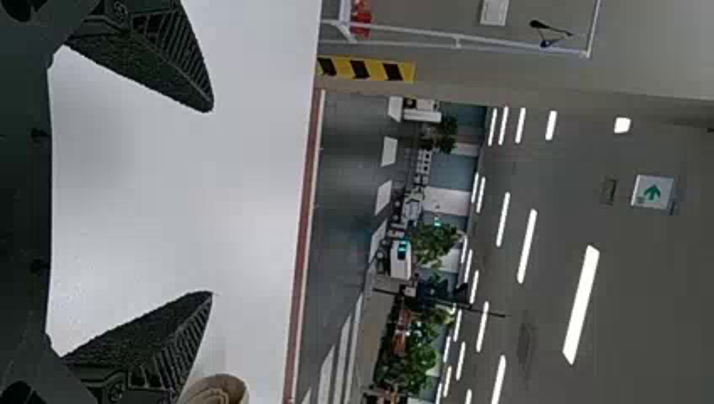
Determine the additional camera distance of the surface at (448,175) over the surface at (233,216). Tell me briefly.
Approximately 1268.8cm.
How far back from the lens is the surface at (659,184)? Tell me briefly.
I'd say 255.9cm.
Roughly how much farther back than the surface at (122,273) is the surface at (324,71)? Tell me briefly.
I'd say 184.8cm.
